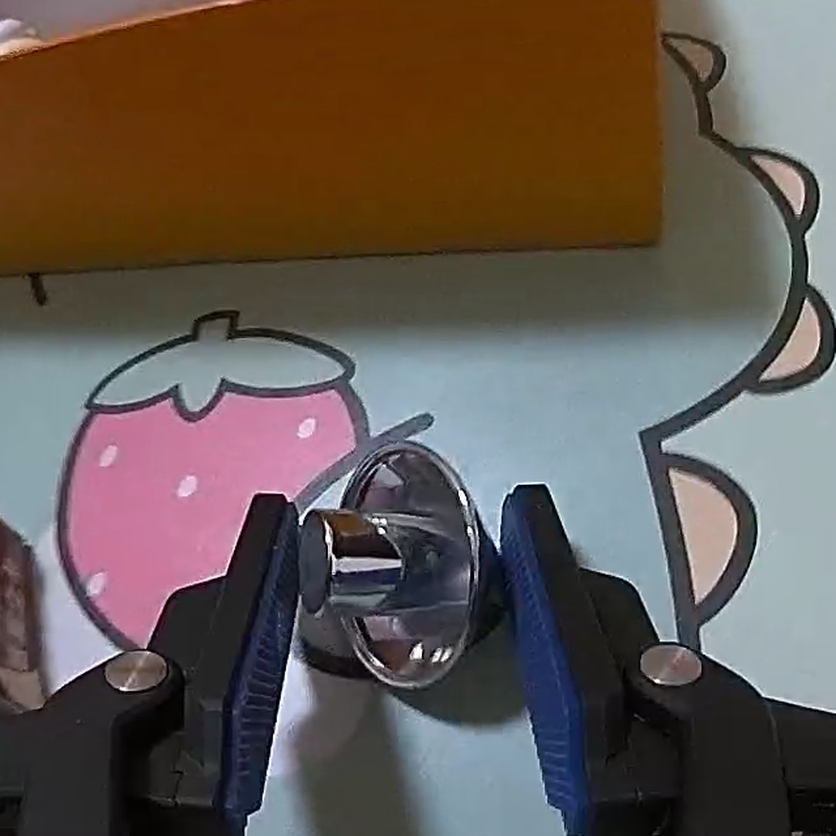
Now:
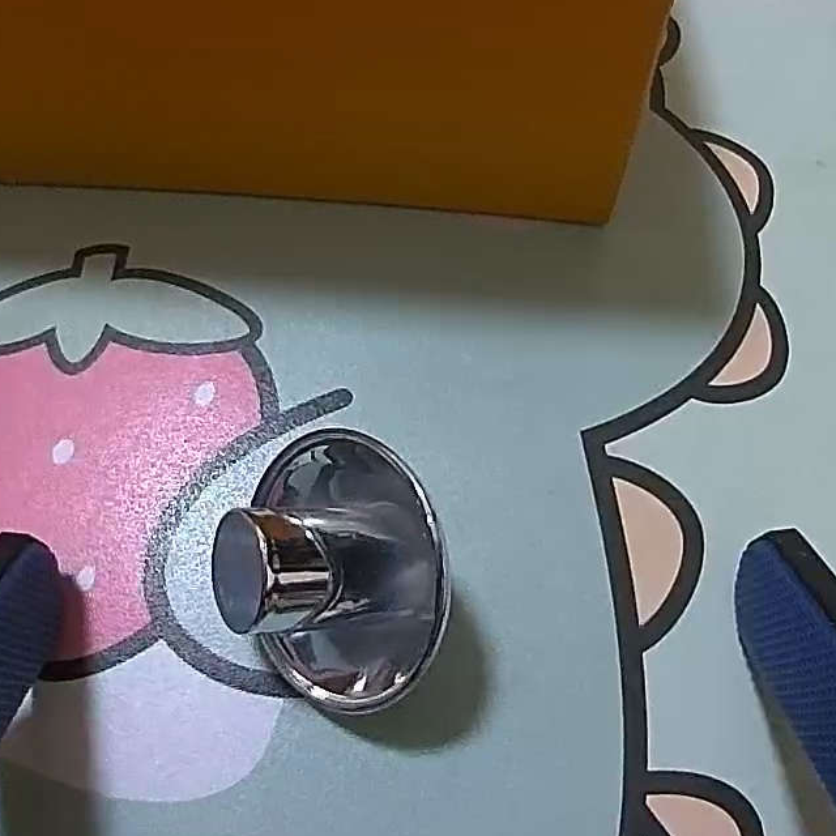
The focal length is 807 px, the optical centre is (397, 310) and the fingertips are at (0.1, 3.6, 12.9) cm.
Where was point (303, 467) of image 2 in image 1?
[381, 480]
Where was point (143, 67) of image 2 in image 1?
[230, 157]
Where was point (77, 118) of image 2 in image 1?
[183, 206]
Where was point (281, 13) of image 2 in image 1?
[334, 96]
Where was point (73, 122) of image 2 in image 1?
[180, 209]
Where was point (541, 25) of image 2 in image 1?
[550, 77]
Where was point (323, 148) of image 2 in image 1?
[394, 207]
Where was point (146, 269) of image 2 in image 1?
[255, 328]
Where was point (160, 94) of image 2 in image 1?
[248, 178]
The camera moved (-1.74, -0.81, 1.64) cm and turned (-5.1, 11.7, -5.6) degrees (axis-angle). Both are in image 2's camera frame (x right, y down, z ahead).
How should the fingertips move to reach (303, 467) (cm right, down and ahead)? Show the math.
Same point in image 1: (381, 480)
Lens distortion: small
Corrected for the turn = (381, 480) rotated by (5.1, -11.7, 5.6) degrees = (201, 399)
Shift in x = 201 - 303 = -102 px
Pixels from centre = 201 - 397 = -196 px
Depth = (focal length * move right - pixels from centre * move ahead) / shift = (807 * (-1.74) - (-196) * 1.64) / (-102) = (-1404.18 - (-321.44)) / (-102) = -1082.74 / (-102) = 10.6 cm
Right of the camera = (x - centre x) * depth / focal length = (303 - 397) * 10.6 / 807 = -1.2 cm
Down from the camera = (y - centre y) * depth / focal length = (467 - 310) * 10.6 / 807 = 2.1 cm
From the fingertips = (right, down, depth) - fingertips = (-1.2, 2.1, 10.6) - (0.1, 3.6, 12.9) = (-1.3, -1.5, -2.3) cm
Between the fingers? no
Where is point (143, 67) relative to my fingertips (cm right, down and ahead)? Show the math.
Same point in image 1: (230, 157)
Lens distortion: too large to triangulate
Depth by eye ≈ 12.5 cm
Right of the camera ≈ -4.2 cm
Down from the camera ≈ -4.0 cm
From the fingertips = (right, down, depth) - fingertips = (-4.2, -4.0, 12.5) - (0.1, 3.6, 12.9) = (-4.3, -7.6, -0.4) cm
Between the fingers? no
